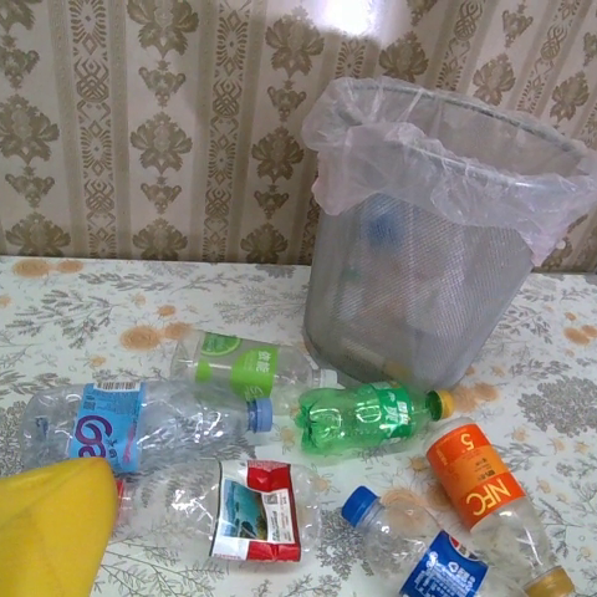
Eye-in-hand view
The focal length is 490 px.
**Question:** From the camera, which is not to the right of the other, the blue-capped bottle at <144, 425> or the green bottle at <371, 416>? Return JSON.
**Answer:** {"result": "the blue-capped bottle"}

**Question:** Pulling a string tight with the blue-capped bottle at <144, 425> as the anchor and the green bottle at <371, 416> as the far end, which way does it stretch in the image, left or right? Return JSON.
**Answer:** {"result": "right"}

